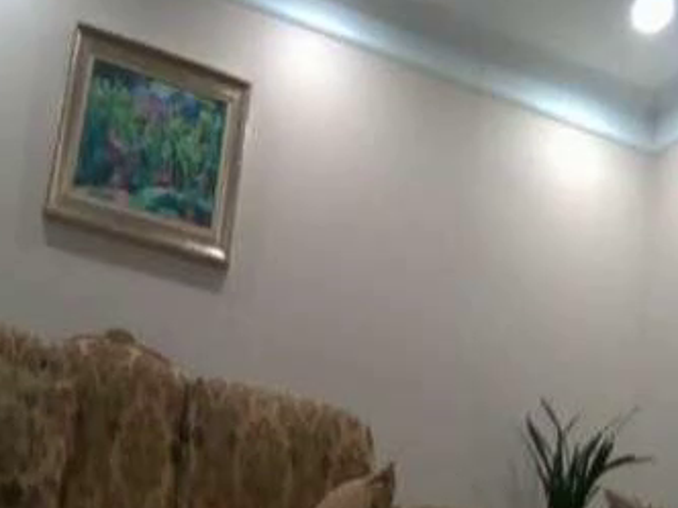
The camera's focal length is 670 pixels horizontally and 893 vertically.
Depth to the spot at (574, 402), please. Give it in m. 3.29
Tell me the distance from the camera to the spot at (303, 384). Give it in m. 2.80
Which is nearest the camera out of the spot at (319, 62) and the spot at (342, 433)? spot at (342, 433)
